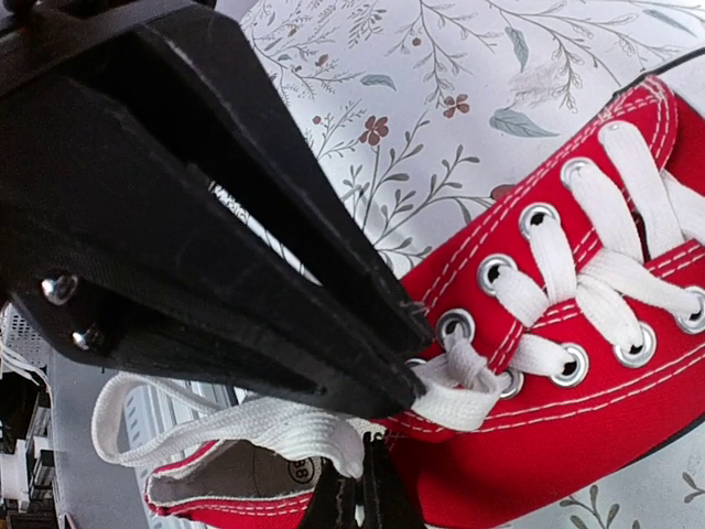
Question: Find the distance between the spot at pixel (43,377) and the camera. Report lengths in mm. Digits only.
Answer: 493

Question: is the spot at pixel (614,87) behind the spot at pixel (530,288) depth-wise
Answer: Yes

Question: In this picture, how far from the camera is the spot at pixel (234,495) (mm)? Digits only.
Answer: 95

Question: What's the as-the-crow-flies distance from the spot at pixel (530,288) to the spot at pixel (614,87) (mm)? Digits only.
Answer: 112

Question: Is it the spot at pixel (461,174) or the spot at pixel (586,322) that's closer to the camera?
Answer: spot at pixel (586,322)

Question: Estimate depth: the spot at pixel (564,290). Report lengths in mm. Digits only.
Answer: 73

